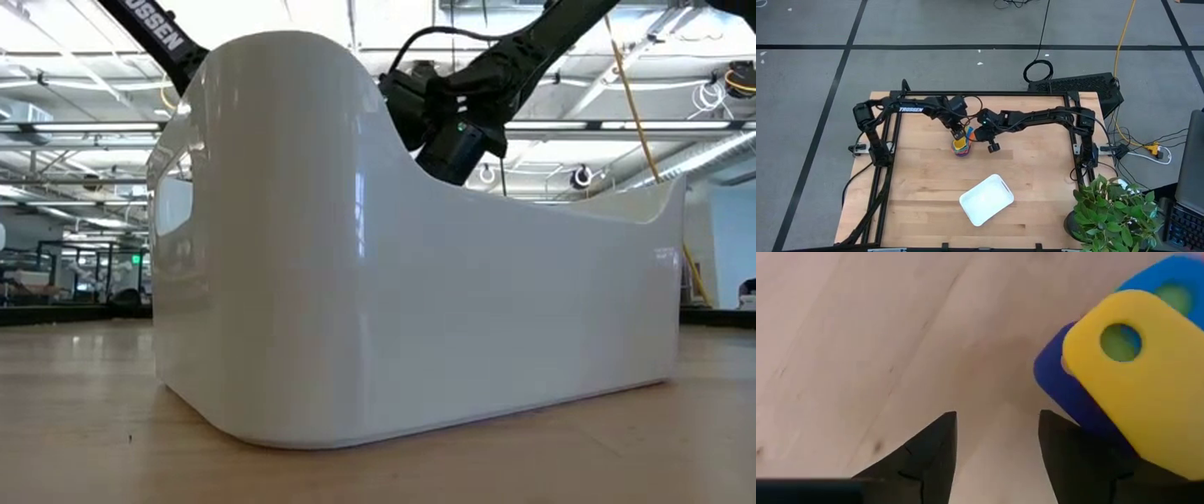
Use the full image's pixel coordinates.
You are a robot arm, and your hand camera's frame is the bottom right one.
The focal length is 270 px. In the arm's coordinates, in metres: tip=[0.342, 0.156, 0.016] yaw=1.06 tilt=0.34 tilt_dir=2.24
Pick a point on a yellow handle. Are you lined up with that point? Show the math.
Yellow handle: pixel (1150, 394)
Where the gripper would land: (991, 420)
Offset right in the picture ≈ 0.025 m
Offset up in the picture ≈ 0.016 m
Picture right, in the arm's axes = (cos(yaw), sin(yaw)) = (cos(1.06), sin(1.06)) = (0.489, 0.872)
Picture up, in the arm's axes = (-sin(yaw), cos(yaw)) = (-0.872, 0.489)
Move = offset right * picture right + offset up * picture up = 0.025 * (0.489, 0.872) + 0.016 * (-0.872, 0.489) = (-0.002, 0.030) m
New position = tip + move = (0.342, 0.156) + (-0.002, 0.030) = (0.340, 0.186) m
Distance to move = sqrt((-0.002)^2 + 0.030^2) = 0.030 m
Lined up (within 0.02 m)? 0.030 >= 0.02, so no
